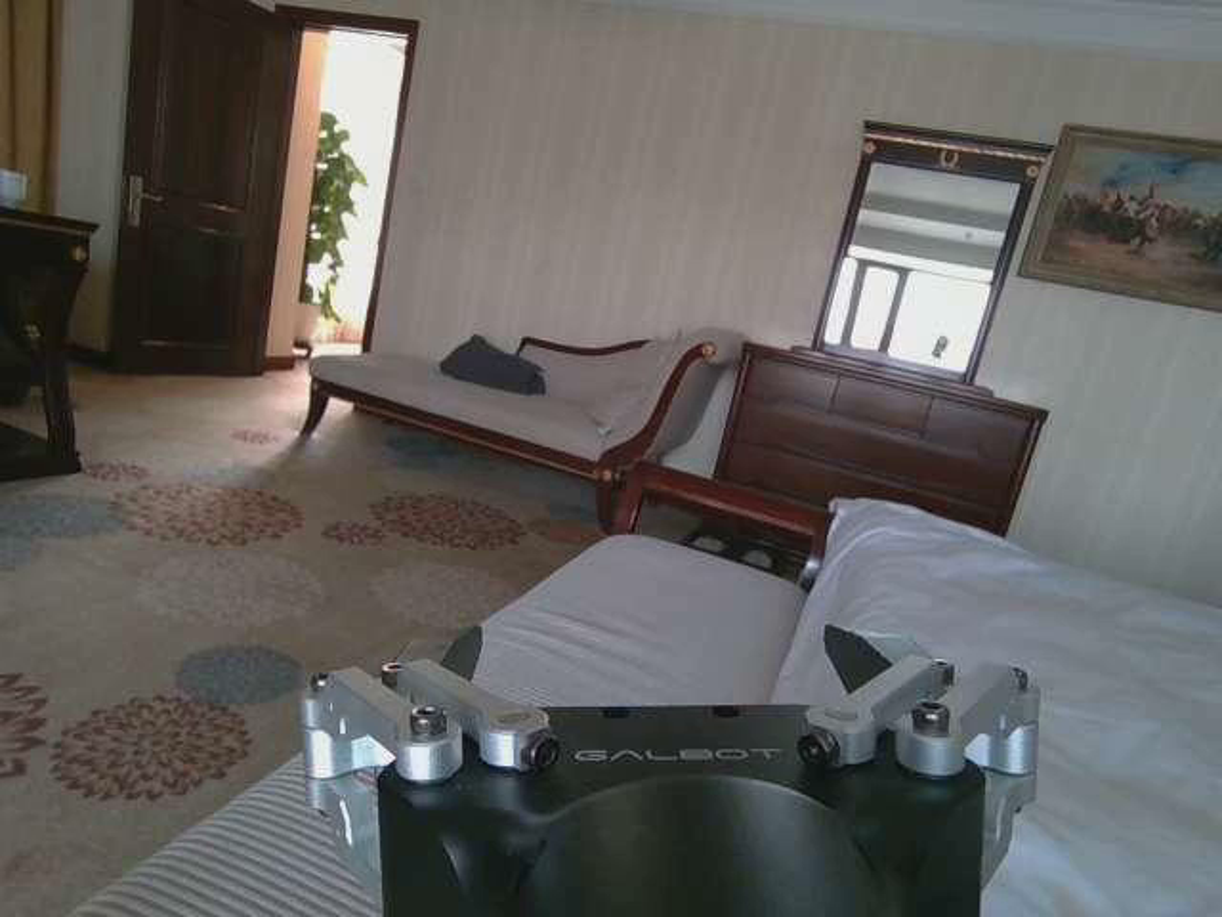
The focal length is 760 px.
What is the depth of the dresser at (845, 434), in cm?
276.6
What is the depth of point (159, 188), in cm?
348.3
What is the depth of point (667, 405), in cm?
284.1
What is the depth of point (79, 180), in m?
3.44
